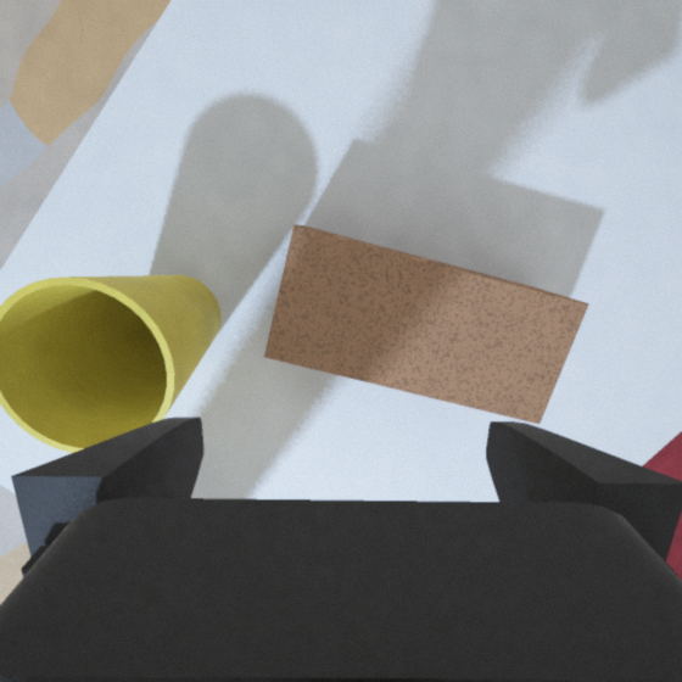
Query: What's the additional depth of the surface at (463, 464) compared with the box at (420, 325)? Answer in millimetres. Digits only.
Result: 90
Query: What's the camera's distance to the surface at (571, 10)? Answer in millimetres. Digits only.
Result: 236
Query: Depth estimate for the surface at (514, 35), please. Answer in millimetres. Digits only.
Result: 239
